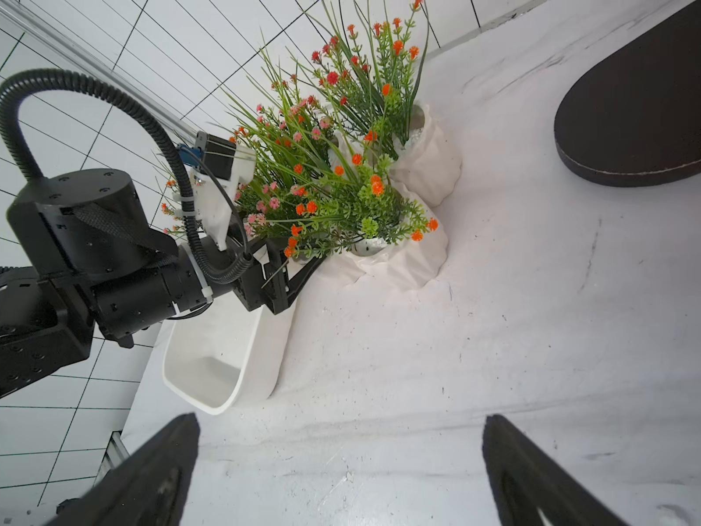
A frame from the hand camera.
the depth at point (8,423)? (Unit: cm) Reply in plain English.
Point (8,423) sits 55.1 centimeters from the camera.
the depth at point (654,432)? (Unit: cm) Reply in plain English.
Point (654,432) sits 18.7 centimeters from the camera.
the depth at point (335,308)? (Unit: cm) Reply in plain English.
Point (335,308) sits 38.1 centimeters from the camera.
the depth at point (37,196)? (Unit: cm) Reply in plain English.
Point (37,196) sits 17.5 centimeters from the camera.
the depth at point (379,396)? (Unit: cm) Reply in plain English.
Point (379,396) sits 30.4 centimeters from the camera.
